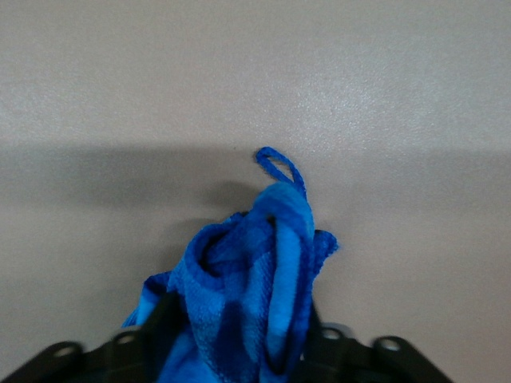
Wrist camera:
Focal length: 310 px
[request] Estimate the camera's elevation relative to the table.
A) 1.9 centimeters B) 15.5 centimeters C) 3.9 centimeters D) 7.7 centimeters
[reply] B
